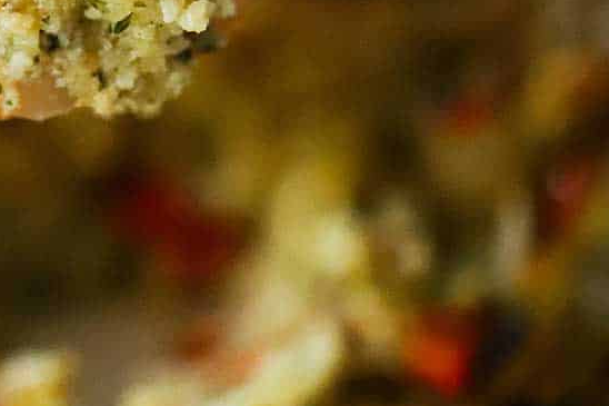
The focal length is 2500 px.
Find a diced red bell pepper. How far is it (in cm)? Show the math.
Pixel: (176, 230)
Edges: (122, 194), (226, 267)
Apparent size = √((226 - 122)² + (267 - 194)²) = 127 px
Physical size ≈ 1.5 cm
Distance from the camera = focal length × physical size / apparent size = 2500 × 1.5 / 127 = 29.5 cm
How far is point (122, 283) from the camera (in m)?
0.30
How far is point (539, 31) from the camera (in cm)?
30.1
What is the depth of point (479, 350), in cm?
25.6
